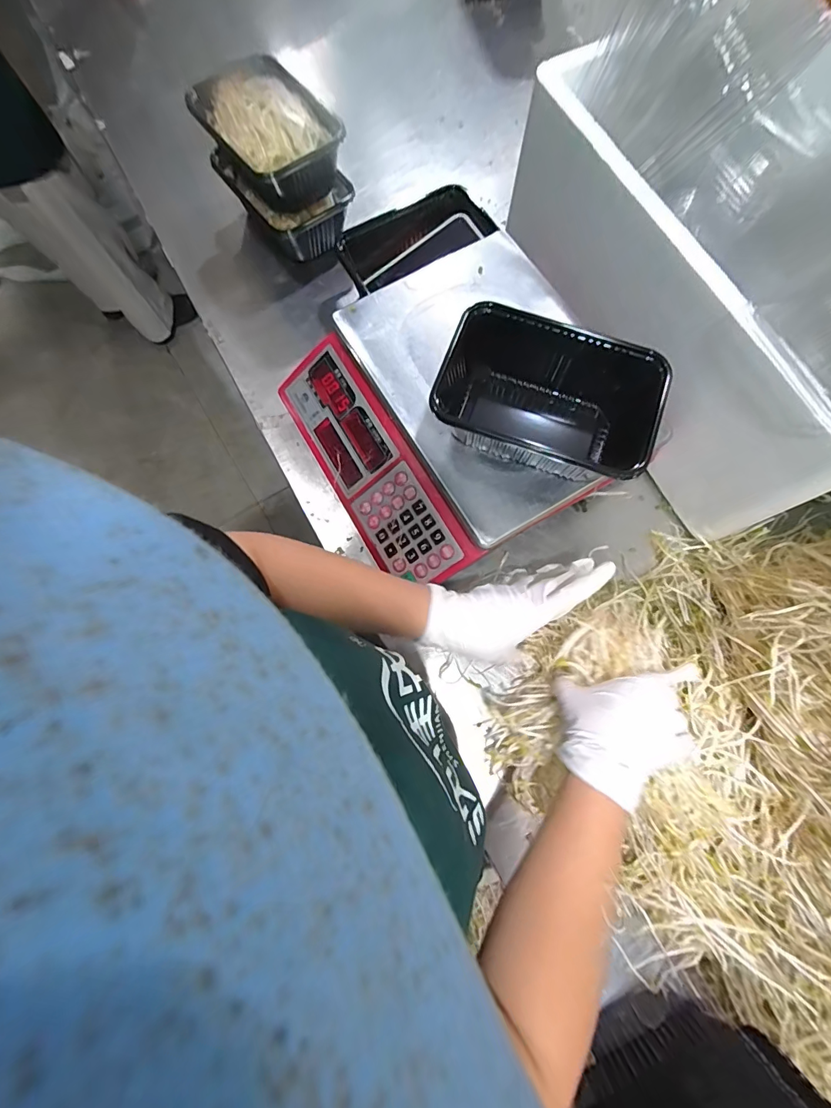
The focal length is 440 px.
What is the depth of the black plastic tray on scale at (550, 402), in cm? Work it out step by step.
Endpoints: (440, 365), (659, 431)
Physical size: about 20.5 cm
Apparent size = sqrt((659 - 440)^2 + (431 - 365)^2) = 229 px
Depth = focal length * physical size / apparent size = 440 * 20.5 / 229 = 39.4 cm
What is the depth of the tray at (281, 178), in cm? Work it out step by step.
Endpoints: (220, 72), (324, 197)
Physical size: about 19.3 cm
Apparent size = sqrt((324 - 220)^2 + (197 - 72)^2) = 163 px
Depth = focal length * physical size / apparent size = 440 * 19.3 / 163 = 52.1 cm
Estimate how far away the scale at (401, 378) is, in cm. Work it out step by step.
Endpoints: (319, 467), (571, 321)
Physical size: about 31.5 cm
Apparent size = sqrt((571 - 319)^2 + (467 - 321)^2) = 291 px
Depth = focal length * physical size / apparent size = 440 * 31.5 / 291 = 47.6 cm
